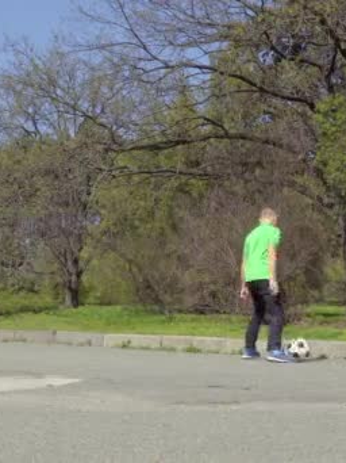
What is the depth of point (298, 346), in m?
10.422
